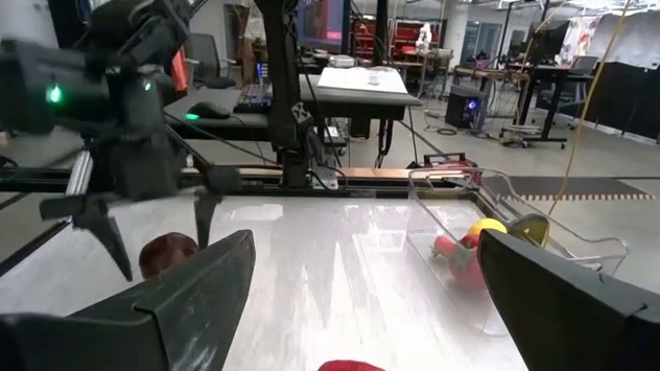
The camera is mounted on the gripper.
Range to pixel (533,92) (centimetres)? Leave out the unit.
410.2
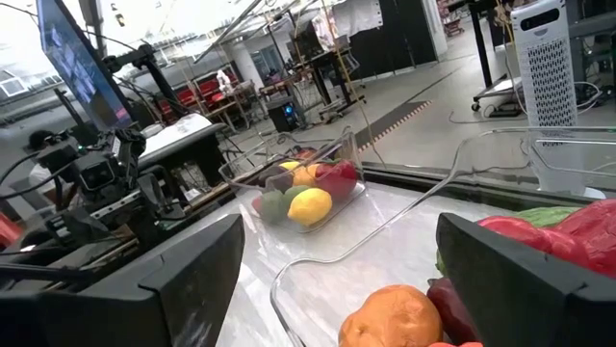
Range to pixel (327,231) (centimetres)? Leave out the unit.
45.8
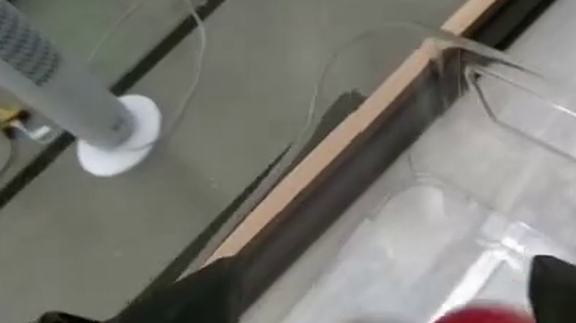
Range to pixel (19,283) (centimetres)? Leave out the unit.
141.9
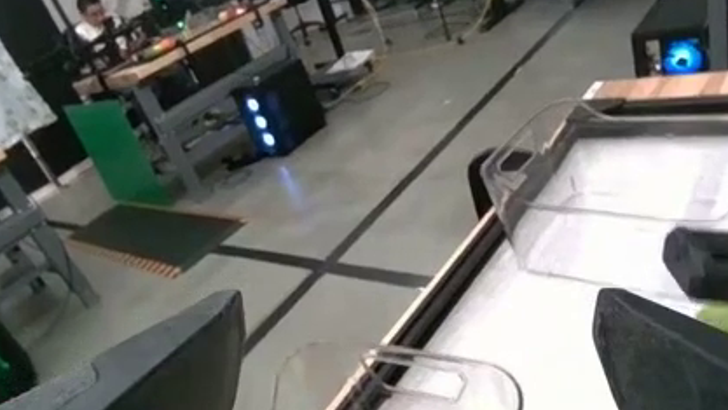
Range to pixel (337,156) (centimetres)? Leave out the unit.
326.5
